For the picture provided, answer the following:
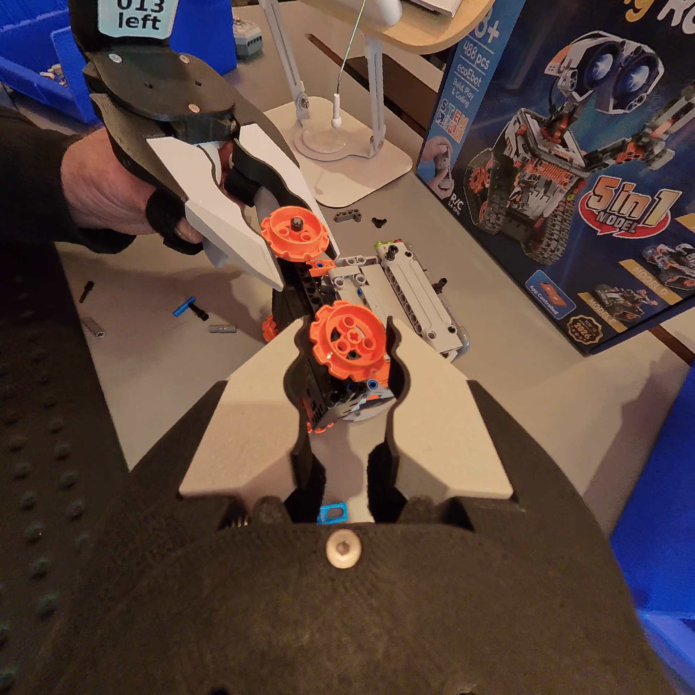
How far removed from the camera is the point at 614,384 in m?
0.290

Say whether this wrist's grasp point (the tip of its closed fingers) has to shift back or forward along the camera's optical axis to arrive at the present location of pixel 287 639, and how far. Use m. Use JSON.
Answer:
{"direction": "back", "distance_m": 0.112}

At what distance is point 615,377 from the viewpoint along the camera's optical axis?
0.293m

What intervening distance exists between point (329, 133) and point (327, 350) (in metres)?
0.427

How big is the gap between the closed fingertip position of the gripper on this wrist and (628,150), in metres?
0.249

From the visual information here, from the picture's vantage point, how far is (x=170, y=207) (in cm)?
17.5

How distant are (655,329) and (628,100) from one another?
0.243 metres

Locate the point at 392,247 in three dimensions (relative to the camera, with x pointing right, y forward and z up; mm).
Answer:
(31, 200, 69)

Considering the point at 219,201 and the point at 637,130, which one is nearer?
the point at 219,201

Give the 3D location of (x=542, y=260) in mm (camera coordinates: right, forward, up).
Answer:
(200, 298, 89)

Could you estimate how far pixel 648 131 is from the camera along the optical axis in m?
0.201

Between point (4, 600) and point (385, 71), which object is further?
point (385, 71)

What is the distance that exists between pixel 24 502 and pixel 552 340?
455 millimetres

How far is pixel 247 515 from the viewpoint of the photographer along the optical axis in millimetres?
66

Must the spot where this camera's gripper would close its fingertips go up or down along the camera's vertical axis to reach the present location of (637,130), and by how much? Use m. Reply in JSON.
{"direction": "up", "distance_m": 0.138}

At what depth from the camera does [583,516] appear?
5.8 centimetres

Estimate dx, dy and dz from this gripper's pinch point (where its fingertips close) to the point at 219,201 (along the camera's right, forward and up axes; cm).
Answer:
(-7.2, 0.9, 6.6)

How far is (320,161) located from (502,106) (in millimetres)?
224

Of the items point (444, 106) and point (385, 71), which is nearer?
point (444, 106)

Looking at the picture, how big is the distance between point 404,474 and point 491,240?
0.351m

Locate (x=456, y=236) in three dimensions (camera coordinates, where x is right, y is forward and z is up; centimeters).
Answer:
(13.6, 36.5, 13.8)

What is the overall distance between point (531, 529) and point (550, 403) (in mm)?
270

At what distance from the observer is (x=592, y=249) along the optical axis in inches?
10.09

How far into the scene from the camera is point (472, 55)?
11.19 inches

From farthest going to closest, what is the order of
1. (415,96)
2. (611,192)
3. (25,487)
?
(415,96) → (611,192) → (25,487)

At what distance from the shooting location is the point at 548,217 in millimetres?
277

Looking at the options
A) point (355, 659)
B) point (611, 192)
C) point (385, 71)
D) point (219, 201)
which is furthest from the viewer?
point (385, 71)
